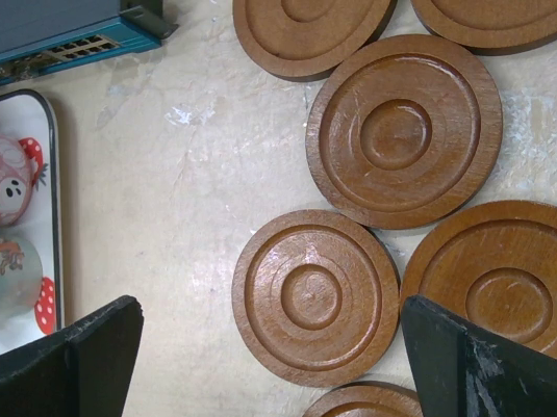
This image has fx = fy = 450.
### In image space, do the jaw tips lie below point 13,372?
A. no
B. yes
A

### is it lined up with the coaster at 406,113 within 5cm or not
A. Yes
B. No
B

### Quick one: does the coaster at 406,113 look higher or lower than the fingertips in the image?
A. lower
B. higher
B

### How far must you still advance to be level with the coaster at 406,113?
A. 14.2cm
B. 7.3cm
A

